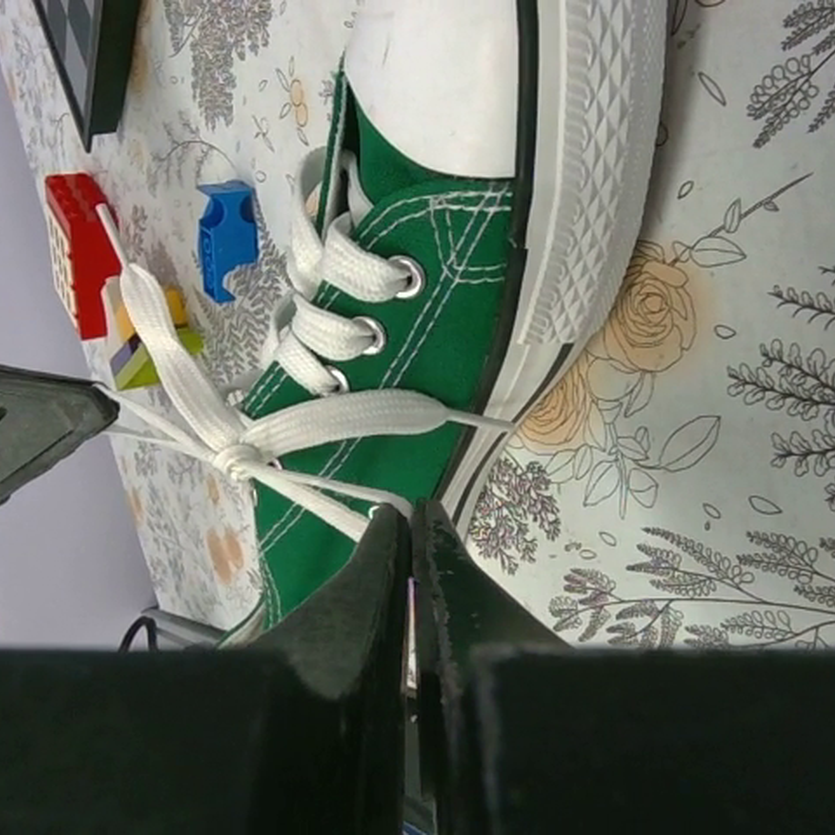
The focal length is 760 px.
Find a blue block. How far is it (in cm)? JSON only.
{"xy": [225, 227], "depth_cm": 31.7}
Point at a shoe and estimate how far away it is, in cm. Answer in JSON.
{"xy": [475, 174], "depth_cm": 16.1}
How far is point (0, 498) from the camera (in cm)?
27.7
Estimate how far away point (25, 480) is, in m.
0.27
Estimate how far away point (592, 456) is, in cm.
19.3
